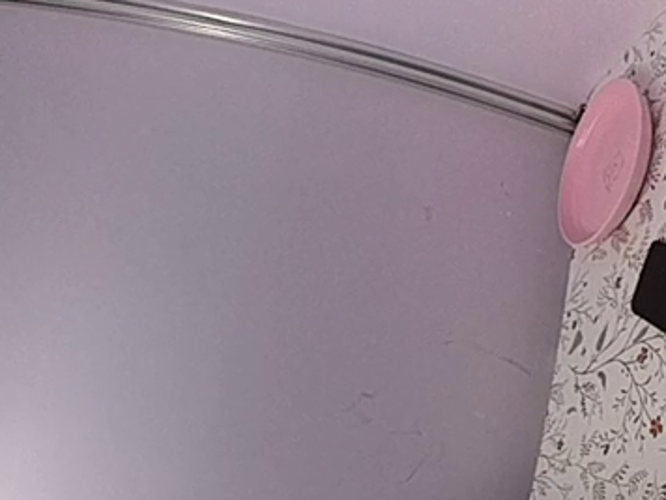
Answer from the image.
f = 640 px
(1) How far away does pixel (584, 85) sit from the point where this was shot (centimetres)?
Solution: Roughly 80.6 centimetres.
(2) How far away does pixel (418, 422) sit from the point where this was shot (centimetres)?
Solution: Roughly 74.7 centimetres.
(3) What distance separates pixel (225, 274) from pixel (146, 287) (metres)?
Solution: Roughly 0.098 metres.
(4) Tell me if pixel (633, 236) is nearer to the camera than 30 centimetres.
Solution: No.
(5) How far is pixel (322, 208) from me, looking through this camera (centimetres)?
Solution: Roughly 81.0 centimetres.
